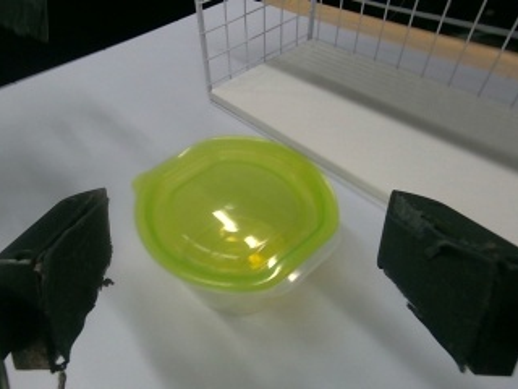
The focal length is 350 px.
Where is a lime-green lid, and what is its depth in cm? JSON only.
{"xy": [237, 213], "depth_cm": 19.3}
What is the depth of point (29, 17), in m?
0.20
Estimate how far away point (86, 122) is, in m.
0.37
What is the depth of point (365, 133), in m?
0.29
